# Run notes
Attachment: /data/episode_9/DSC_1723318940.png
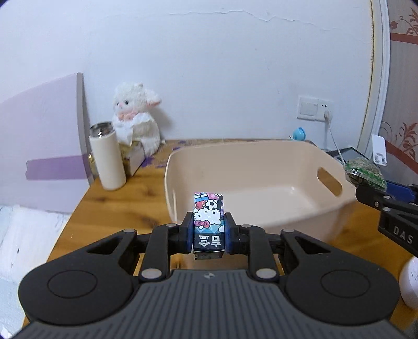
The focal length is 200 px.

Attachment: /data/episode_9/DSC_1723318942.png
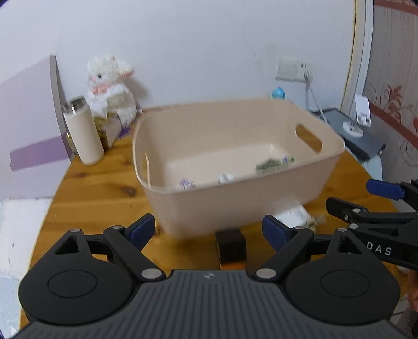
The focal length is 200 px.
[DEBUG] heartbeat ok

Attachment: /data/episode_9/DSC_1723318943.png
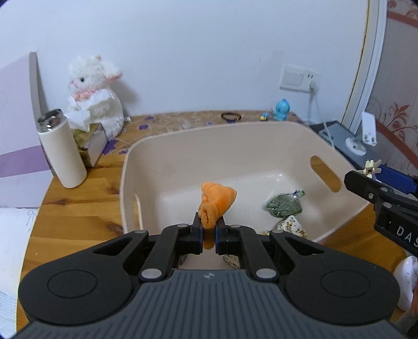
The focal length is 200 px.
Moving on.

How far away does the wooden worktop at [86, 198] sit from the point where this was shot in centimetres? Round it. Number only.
30
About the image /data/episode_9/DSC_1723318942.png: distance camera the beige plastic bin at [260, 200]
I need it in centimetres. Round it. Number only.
22
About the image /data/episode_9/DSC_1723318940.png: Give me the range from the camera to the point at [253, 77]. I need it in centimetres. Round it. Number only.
58
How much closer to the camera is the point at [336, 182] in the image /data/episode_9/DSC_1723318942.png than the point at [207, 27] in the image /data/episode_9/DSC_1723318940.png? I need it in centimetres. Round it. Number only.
15
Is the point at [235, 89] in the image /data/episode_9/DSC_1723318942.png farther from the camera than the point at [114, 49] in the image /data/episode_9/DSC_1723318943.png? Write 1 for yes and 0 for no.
1
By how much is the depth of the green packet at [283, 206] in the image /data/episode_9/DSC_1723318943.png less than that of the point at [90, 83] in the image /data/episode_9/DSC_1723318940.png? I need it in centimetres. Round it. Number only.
24
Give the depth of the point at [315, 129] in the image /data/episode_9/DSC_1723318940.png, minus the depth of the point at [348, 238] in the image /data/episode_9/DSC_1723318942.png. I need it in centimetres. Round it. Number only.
61
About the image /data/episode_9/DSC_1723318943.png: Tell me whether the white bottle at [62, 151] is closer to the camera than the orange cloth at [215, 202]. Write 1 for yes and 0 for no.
0
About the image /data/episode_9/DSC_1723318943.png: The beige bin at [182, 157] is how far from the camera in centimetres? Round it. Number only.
29
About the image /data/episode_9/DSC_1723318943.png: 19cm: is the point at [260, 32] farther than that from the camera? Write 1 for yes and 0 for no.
1
